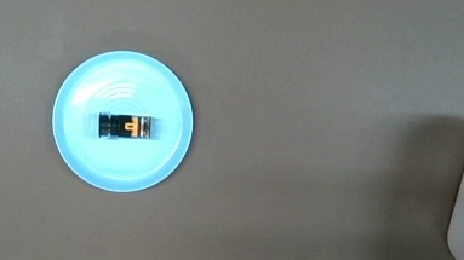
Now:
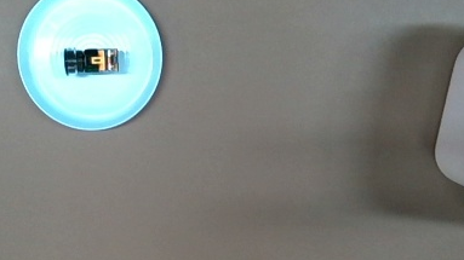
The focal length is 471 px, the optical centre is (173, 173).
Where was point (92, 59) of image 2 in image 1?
[126, 125]
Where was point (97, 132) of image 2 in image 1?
[122, 194]
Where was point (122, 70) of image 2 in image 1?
[153, 137]
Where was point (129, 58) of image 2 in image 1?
[160, 126]
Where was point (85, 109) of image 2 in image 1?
[113, 170]
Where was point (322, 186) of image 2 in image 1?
out of view
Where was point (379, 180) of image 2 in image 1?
[392, 259]
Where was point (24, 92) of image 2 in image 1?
[55, 149]
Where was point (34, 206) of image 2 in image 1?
out of view
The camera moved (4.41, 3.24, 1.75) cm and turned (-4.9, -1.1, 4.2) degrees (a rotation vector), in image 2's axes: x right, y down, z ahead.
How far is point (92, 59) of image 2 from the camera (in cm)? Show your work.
Match in image 1: (126, 125)
Lens distortion: small
Corrected for the turn = (126, 125) rotated by (4.9, 1.1, -4.2) degrees = (130, 87)
Shift in x = 130 − 92 = 38 px
Pixels from centre = 130 − 173 = -43 px
Depth = (focal length × move right − pixels from centre × move ahead) ÷ shift = (471 × 4.41 − (-43) × 1.75) ÷ 38 = (2077.11 − (-75.25)) ÷ 38 = 2152.36 ÷ 38 = 56.6 cm
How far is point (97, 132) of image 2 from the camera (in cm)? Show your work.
Match in image 1: (122, 194)
Lens distortion: small
Corrected for the turn = (122, 194) rotated by (4.9, 1.1, -4.2) degrees = (131, 157)
Shift in x = 131 − 97 = 34 px
Pixels from centre = 131 − 173 = -42 px
Depth = (focal length × move right − pixels from centre × move ahead) ÷ shift = (471 × 4.41 − (-42) × 1.75) ÷ 34 = (2077.11 − (-73.5)) ÷ 34 = 2150.61 ÷ 34 = 63.3 cm
